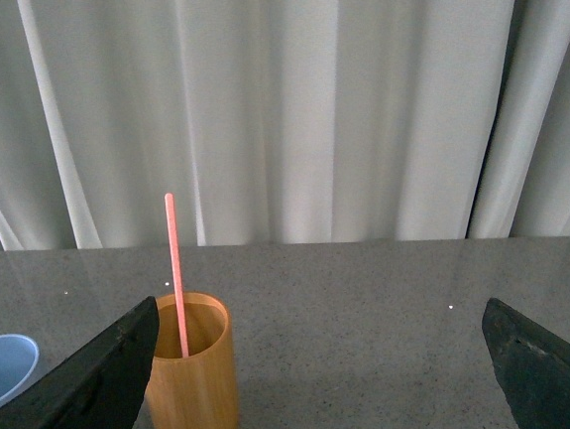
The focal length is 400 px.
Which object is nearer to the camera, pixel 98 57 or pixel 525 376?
pixel 525 376

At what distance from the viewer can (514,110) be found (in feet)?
1.840

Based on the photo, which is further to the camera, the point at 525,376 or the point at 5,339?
the point at 5,339

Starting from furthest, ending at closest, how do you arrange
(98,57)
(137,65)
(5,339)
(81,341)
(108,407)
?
(137,65), (98,57), (81,341), (5,339), (108,407)

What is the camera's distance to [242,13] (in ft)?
1.648

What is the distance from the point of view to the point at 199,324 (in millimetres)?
365

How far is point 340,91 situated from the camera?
53.1 cm

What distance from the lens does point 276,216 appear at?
67.0 centimetres

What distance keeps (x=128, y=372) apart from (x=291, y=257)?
1.791 ft

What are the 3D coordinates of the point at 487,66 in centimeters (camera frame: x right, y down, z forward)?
(27.1, -19.9, 53.1)

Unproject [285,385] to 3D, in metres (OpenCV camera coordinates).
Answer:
(0.000, 0.183, 0.417)

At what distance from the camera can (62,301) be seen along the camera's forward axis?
53.9 centimetres

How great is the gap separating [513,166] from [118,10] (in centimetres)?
60.0

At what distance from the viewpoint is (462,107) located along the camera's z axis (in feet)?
1.840

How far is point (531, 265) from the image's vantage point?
0.602m

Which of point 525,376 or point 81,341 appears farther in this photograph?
point 81,341

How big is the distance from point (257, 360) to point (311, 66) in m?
0.378

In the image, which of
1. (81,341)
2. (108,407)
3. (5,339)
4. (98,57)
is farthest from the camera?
(98,57)

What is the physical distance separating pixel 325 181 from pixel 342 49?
189 mm

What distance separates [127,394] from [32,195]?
64.7 centimetres

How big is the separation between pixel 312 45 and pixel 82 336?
469 millimetres

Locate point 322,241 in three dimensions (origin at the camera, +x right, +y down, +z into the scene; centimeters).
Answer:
(6.3, 4.6, 66.5)

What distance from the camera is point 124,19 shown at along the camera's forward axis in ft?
1.709
